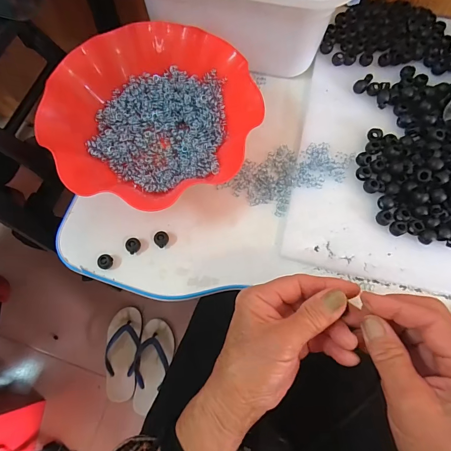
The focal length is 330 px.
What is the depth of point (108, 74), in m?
0.335
